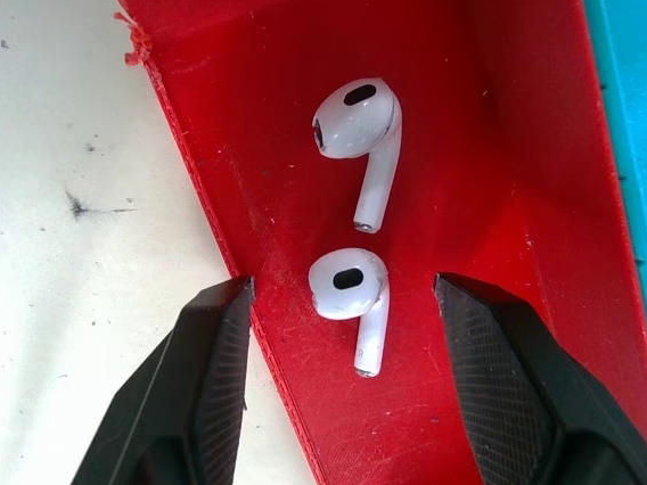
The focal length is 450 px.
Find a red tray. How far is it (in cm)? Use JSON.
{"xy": [505, 198], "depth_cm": 11.9}
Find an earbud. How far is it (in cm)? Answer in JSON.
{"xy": [347, 280], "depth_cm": 10.8}
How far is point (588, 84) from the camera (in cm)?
7.8
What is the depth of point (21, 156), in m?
0.11
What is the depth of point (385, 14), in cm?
10.7
